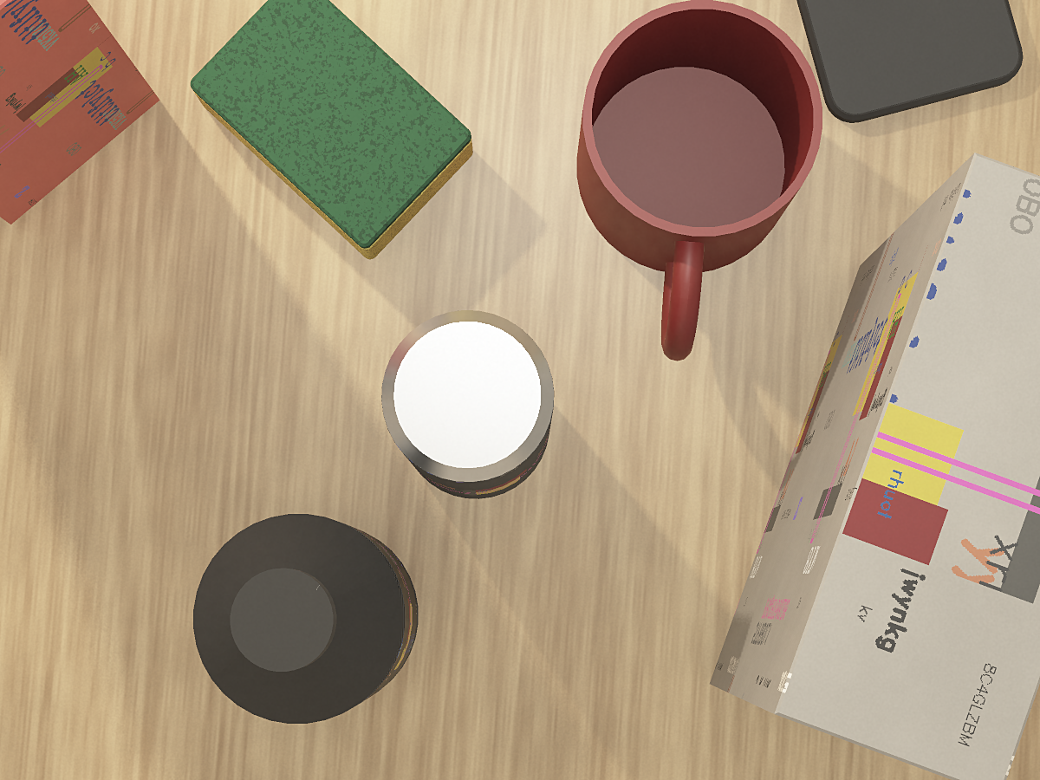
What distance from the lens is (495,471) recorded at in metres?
0.732

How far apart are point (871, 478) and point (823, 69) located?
26.8cm

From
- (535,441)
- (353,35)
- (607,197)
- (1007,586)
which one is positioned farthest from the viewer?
(353,35)

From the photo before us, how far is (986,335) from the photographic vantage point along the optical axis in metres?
0.643

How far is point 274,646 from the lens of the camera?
0.695 metres

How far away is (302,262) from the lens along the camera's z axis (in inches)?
34.26

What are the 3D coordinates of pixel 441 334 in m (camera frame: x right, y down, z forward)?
(-0.024, -0.017, 0.733)

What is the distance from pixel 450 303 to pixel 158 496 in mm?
126

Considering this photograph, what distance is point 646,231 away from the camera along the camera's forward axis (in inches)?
31.40

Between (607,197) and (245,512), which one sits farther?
(245,512)

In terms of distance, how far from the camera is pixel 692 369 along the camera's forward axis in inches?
34.12

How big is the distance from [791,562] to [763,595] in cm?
4.9

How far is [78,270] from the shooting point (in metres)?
0.870

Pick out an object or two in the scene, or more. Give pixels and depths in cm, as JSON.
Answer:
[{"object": "can", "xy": [469, 403], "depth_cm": 73.1}, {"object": "mug", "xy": [695, 145], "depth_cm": 87.0}]

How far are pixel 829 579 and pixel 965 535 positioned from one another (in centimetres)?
3.8

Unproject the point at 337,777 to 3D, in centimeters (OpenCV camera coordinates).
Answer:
(-6.5, 13.8, 85.4)

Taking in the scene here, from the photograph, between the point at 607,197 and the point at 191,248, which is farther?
the point at 191,248

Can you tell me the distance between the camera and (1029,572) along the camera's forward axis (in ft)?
2.090
